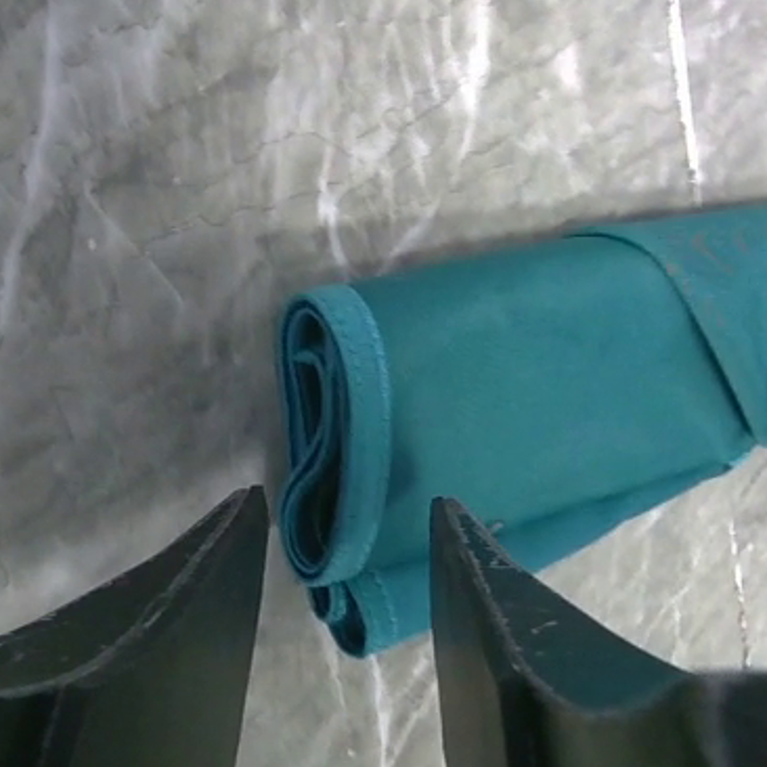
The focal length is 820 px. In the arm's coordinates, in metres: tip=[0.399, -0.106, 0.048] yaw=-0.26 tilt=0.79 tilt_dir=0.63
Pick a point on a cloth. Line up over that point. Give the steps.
Cloth: at (571, 380)
Going straight down, the gripper lands at: (306, 485)
Error right in the picture ≈ 0.065 m
Error up in the picture ≈ 0.014 m
Picture right, in the arm's axes = (cos(yaw), sin(yaw)) = (cos(-0.26), sin(-0.26)) = (0.966, -0.257)
Picture up, in the arm's axes = (-sin(yaw), cos(yaw)) = (0.257, 0.966)
Move = error right * picture right + error up * picture up = 0.065 * (0.966, -0.257) + 0.014 * (0.257, 0.966) = (0.066, -0.003) m
Target = tip + move = (0.399, -0.106) + (0.066, -0.003) = (0.465, -0.109) m
Length of the move = sqrt(0.066^2 + (-0.003)^2) = 0.066 m
Lined up to begin with (within 0.02 m)? 0.066 >= 0.02, so no
